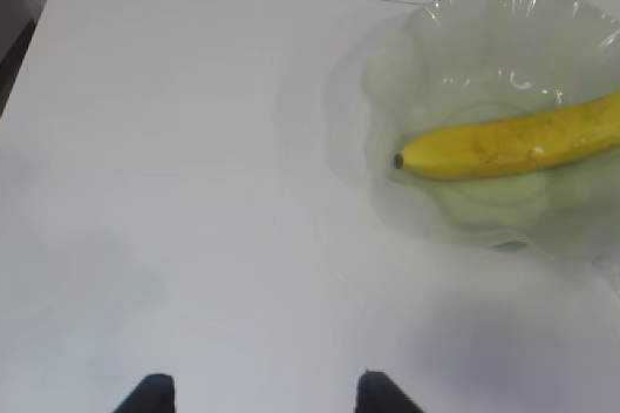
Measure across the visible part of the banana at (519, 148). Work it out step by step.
Physical span ≈ 3.9 cm
Edge pixels: (513, 118), (525, 172)
Span in pixels = √((525 - 513)² + (172 - 118)²) = 55 px
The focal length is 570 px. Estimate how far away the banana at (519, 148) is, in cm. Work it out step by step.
Distance from the camera = focal length × physical span / span in pixels = 570 × 3.9 / 55 = 40.4 cm
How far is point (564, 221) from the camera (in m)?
0.41
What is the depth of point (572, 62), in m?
0.43
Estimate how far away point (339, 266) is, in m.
0.41
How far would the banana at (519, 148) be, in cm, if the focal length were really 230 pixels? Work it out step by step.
Distance from the camera = focal length × physical span / span in pixels = 230 × 3.9 / 55 = 16.3 cm
